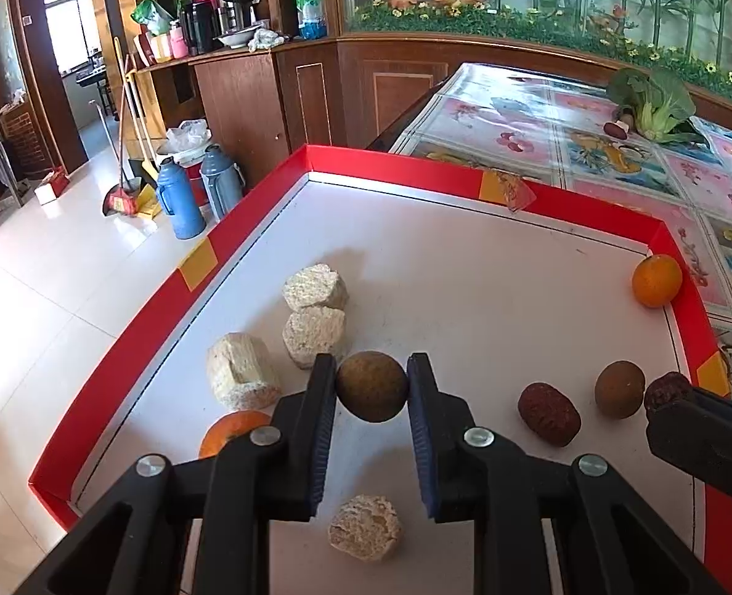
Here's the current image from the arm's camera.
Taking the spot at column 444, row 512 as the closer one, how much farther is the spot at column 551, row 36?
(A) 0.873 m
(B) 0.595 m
A
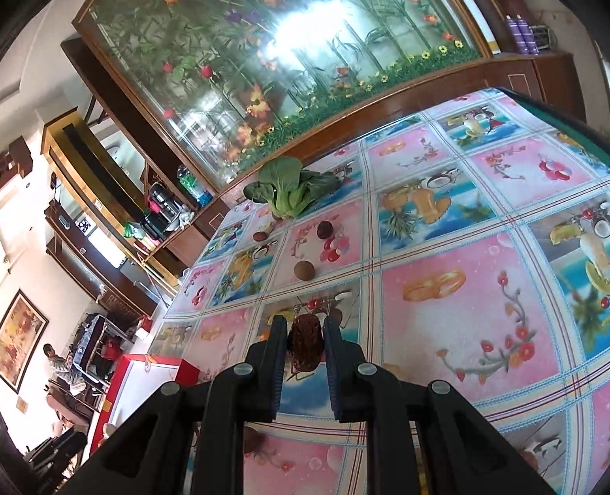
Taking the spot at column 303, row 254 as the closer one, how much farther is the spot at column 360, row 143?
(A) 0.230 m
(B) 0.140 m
B
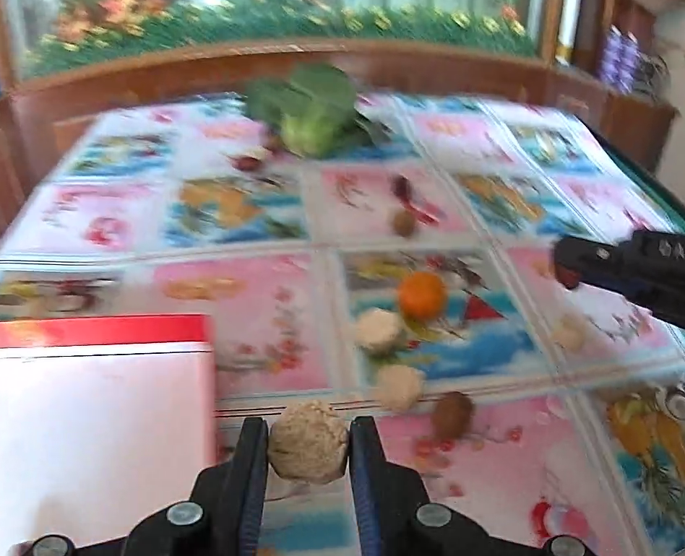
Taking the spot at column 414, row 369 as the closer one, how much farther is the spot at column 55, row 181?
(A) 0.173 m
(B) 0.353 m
A
